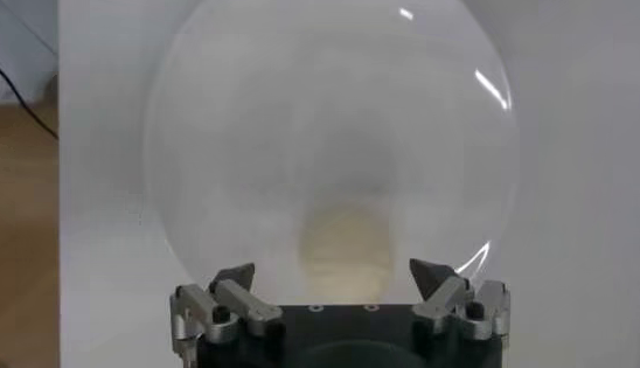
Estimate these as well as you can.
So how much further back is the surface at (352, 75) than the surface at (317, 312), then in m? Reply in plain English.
In this image, the surface at (352, 75) is behind the surface at (317, 312) by roughly 0.156 metres.
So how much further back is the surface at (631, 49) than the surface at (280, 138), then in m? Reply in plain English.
In this image, the surface at (631, 49) is behind the surface at (280, 138) by roughly 0.094 metres.
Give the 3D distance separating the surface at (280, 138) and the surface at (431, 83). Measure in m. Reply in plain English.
The vector from the surface at (280, 138) to the surface at (431, 83) has a length of 0.142 metres.
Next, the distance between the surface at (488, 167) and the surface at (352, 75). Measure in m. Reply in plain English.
The 3D distance between the surface at (488, 167) and the surface at (352, 75) comes to 0.157 metres.
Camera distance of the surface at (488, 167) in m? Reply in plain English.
The surface at (488, 167) is at a depth of 0.362 metres.
